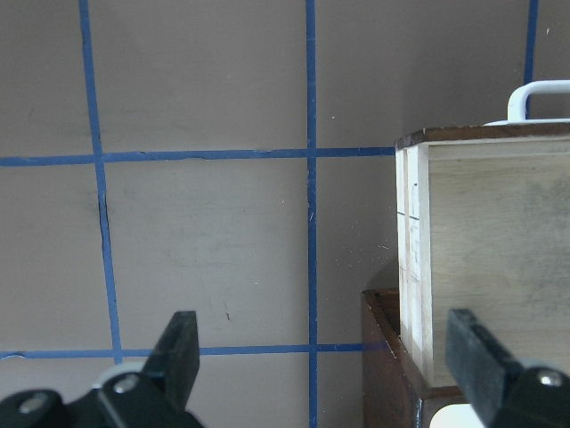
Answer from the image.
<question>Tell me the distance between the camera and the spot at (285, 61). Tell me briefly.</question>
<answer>Somewhere near 451mm.</answer>
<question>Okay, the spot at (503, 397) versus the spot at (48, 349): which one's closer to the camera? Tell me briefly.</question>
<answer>Looks like the spot at (503, 397).</answer>
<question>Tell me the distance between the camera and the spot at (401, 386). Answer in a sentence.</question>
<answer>It's 335mm away.</answer>
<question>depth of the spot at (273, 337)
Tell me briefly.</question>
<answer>About 505mm from the camera.</answer>
